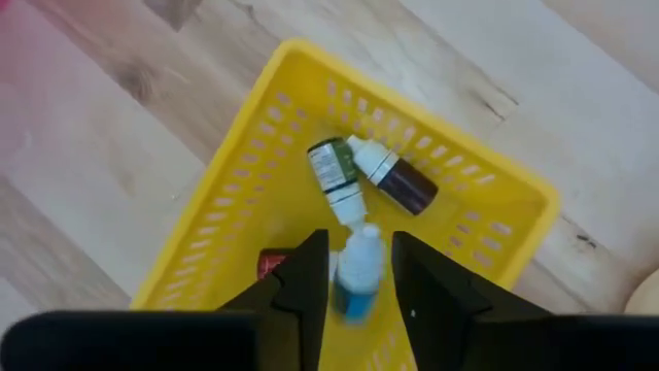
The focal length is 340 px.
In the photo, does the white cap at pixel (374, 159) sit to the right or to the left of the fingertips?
right

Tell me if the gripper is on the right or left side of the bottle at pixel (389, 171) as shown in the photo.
left

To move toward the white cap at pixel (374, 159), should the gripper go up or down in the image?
up

